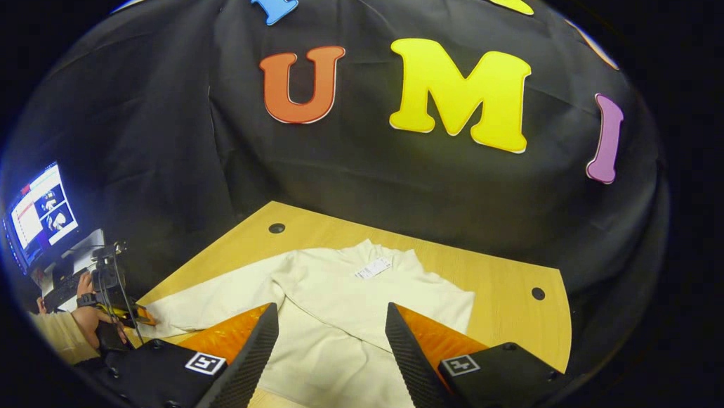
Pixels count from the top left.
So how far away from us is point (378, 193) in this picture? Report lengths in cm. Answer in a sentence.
Point (378, 193) has a depth from the camera of 71.4 cm.

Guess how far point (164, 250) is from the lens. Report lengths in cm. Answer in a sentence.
Along the camera's viewing axis, point (164, 250) is 79.4 cm out.

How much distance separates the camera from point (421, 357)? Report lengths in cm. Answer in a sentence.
Along the camera's viewing axis, point (421, 357) is 7.9 cm out.

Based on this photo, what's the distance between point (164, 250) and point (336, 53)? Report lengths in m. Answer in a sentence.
The segment joining point (164, 250) and point (336, 53) has a length of 1.225 m.

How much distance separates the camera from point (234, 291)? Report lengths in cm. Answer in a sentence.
The distance from the camera to point (234, 291) is 44.1 cm.

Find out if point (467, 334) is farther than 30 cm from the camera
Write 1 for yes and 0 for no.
1

